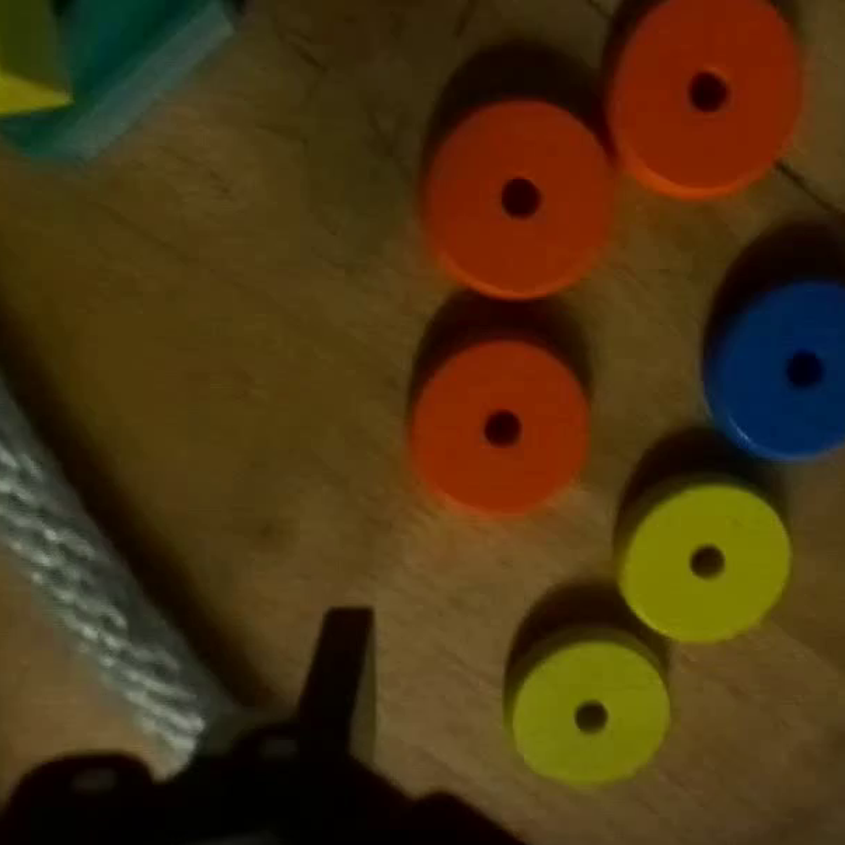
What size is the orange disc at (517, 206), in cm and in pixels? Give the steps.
Real size: about 3.4 cm
Edge pixels: (517, 100), (517, 299)
Size in pixels = 299 - 100 = 199 px
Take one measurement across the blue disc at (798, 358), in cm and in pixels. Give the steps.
Real size: about 3.4 cm
Edge pixels: (798, 283), (798, 460)
Size in pixels = 460 - 283 = 177 px
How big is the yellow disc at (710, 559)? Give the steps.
Real size: about 3.5 cm
Edge pixels: (620, 559), (789, 559)
Size in pixels = 789 - 620 = 169 px
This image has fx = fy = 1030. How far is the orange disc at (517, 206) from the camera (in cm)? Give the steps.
Distance from the camera = focal length * real size / size in pixels = 1030 * 3.4 / 199 = 17.6 cm
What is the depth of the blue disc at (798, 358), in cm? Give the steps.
Distance from the camera = focal length * real size / size in pixels = 1030 * 3.4 / 177 = 19.8 cm
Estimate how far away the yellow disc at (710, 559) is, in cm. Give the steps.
Distance from the camera = focal length * real size / size in pixels = 1030 * 3.5 / 169 = 21.3 cm
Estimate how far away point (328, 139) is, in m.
0.190
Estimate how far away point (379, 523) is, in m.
0.214
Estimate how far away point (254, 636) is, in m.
0.220
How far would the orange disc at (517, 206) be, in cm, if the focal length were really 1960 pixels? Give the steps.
Distance from the camera = focal length * real size / size in pixels = 1960 * 3.4 / 199 = 33.5 cm
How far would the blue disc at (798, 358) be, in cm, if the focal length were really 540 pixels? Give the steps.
Distance from the camera = focal length * real size / size in pixels = 540 * 3.4 / 177 = 10.4 cm
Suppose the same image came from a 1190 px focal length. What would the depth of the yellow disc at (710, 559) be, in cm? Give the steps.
Distance from the camera = focal length * real size / size in pixels = 1190 * 3.5 / 169 = 24.6 cm
